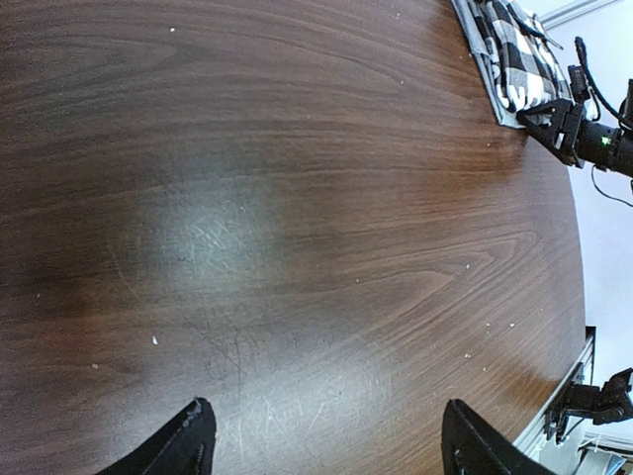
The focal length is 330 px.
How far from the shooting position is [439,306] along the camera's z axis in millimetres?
285

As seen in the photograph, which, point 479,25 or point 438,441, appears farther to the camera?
point 479,25

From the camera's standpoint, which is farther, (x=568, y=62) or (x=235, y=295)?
(x=568, y=62)

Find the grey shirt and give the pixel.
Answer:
(479,49)

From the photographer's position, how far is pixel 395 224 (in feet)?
0.863

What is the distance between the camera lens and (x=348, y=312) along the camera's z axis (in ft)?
0.764

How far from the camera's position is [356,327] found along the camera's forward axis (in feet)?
0.771

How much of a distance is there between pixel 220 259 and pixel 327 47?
193 millimetres

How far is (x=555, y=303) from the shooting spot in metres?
0.446

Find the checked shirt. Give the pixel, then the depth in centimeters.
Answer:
(517, 49), 33.9 centimeters

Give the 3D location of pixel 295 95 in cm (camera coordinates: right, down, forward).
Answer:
(-2.1, -11.0, 22.4)

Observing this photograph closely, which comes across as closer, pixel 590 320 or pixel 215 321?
pixel 215 321

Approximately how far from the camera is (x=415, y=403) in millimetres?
262

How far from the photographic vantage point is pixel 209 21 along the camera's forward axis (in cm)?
19.2

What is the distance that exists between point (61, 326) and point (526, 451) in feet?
1.932

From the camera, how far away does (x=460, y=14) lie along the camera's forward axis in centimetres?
36.5

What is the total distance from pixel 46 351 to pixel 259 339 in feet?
0.421

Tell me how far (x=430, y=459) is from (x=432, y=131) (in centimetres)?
32.3

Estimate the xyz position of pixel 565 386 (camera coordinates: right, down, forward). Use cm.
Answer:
(44.0, 25.4, 46.4)
